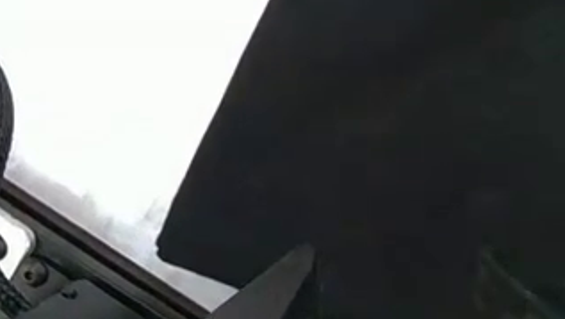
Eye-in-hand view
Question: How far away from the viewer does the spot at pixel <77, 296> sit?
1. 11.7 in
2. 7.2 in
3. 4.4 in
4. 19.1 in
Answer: 2

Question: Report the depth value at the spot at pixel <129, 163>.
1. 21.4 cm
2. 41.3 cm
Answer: 1

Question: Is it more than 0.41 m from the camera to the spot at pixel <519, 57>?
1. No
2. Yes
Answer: 1

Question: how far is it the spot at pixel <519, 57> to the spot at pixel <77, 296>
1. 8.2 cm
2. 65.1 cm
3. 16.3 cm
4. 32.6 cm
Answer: 3

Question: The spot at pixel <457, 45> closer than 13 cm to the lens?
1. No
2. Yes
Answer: 1

